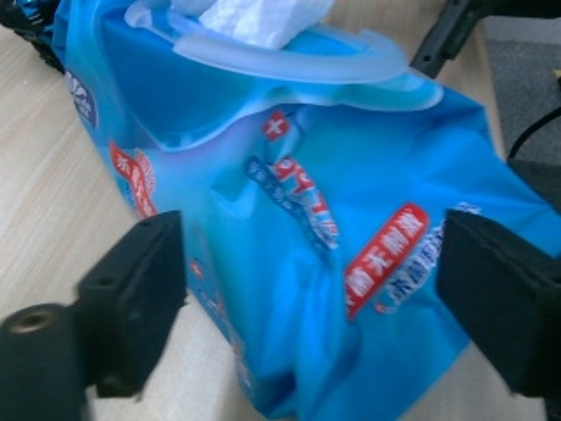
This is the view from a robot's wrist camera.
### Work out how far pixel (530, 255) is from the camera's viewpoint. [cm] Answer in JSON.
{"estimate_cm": 7.4}

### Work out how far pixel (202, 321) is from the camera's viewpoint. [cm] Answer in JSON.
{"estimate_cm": 14.7}

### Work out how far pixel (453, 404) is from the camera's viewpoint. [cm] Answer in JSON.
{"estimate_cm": 13.2}

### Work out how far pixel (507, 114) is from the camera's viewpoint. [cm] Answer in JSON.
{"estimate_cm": 111.1}

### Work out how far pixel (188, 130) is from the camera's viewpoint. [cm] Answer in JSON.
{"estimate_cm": 12.1}

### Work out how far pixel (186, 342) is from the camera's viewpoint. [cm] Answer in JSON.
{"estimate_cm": 14.3}

